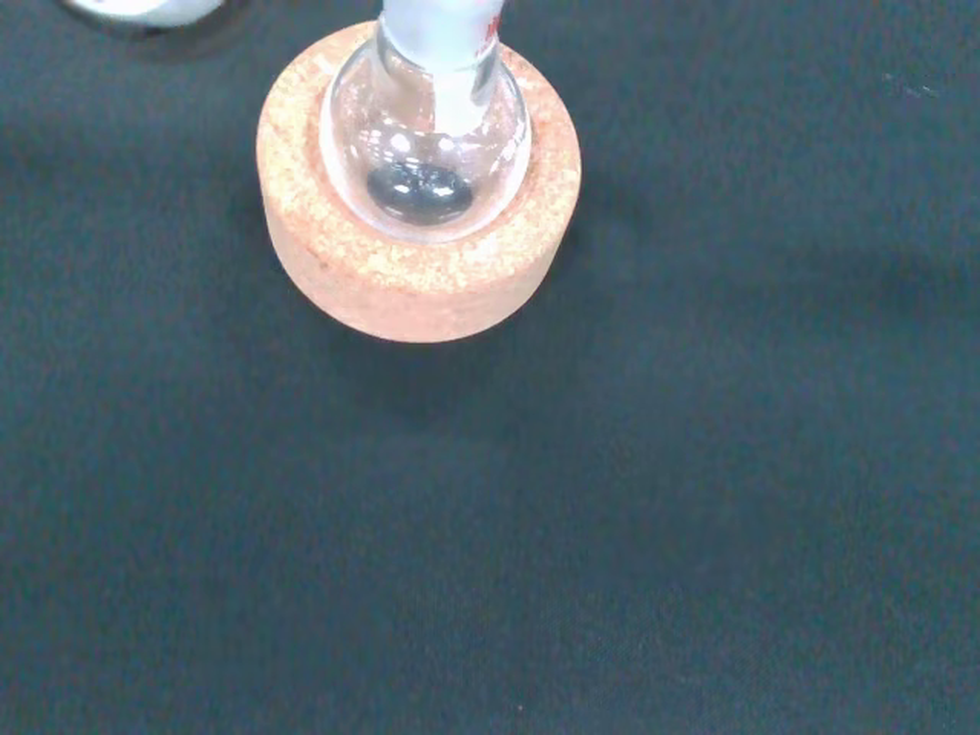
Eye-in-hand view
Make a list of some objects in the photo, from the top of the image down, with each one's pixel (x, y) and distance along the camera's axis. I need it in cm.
1. clear glass flask: [426, 132]; 20.6 cm
2. cork ring stand: [378, 285]; 21.2 cm

